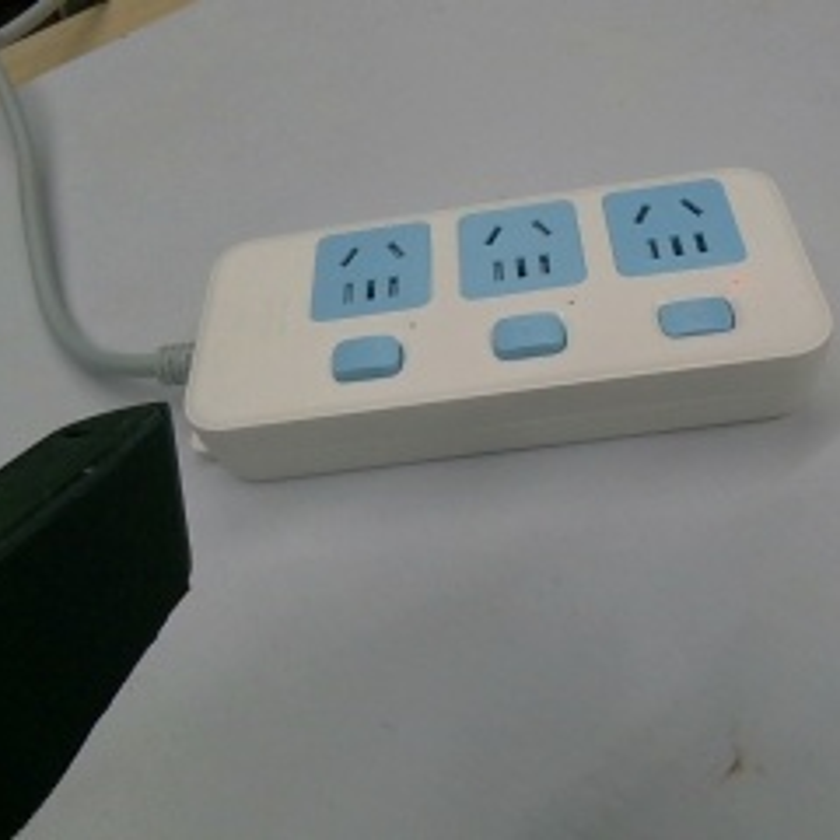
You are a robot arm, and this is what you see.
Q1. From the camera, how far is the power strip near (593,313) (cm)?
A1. approx. 19.5 cm

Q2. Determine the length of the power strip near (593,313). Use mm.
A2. approx. 164 mm

